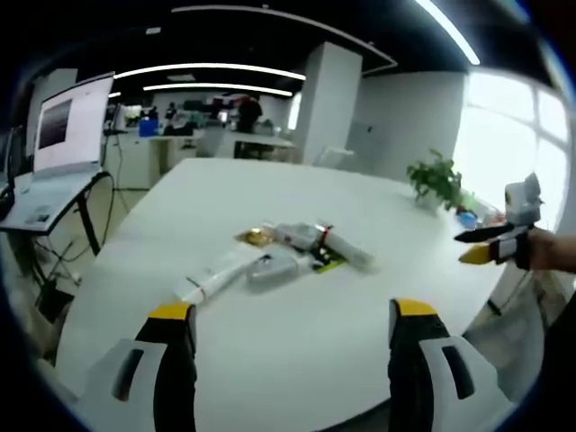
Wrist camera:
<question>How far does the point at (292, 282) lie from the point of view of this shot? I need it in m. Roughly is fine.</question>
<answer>It's roughly 0.31 meters from the lens.</answer>
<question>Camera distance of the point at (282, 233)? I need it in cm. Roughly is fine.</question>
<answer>About 40 centimeters.</answer>
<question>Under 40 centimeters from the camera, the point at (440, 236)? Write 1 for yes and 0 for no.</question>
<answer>0</answer>
